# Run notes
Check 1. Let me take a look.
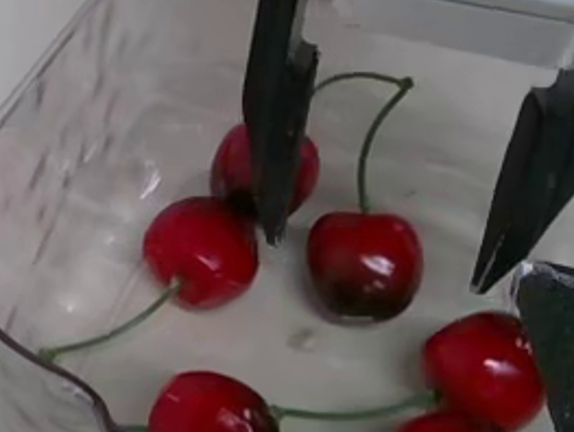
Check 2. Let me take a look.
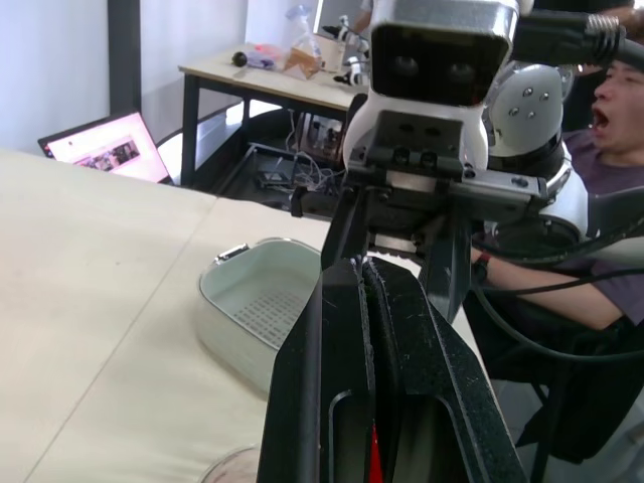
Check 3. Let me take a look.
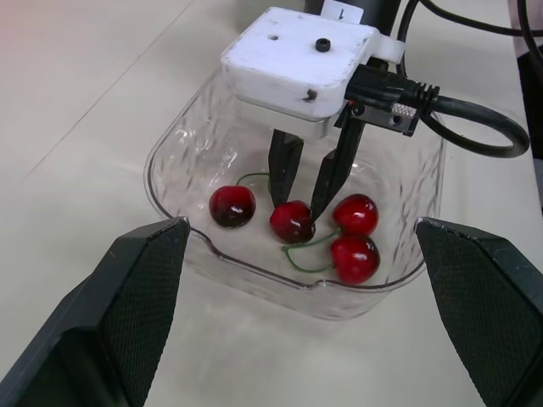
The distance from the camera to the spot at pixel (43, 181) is 10 inches.
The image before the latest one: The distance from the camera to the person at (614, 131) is 32 inches.
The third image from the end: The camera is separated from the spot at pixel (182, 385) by 8 inches.
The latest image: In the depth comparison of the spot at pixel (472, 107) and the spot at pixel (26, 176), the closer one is the spot at pixel (472, 107).
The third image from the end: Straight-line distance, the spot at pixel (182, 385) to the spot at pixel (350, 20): 4 inches.
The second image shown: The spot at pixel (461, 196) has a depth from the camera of 6 inches.
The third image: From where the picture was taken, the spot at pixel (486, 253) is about 3 inches away.
